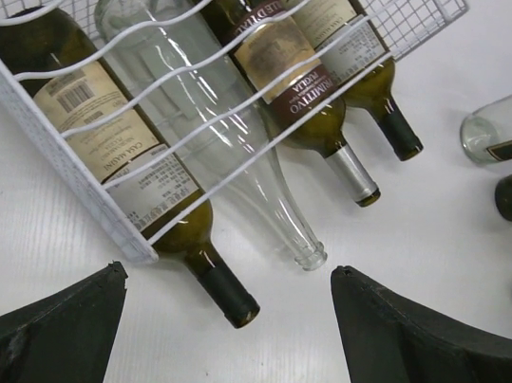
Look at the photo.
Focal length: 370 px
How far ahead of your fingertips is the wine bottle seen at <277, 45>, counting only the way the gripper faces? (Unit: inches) 10.3 in
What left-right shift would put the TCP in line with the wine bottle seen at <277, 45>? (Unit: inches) Right by 1.4 in
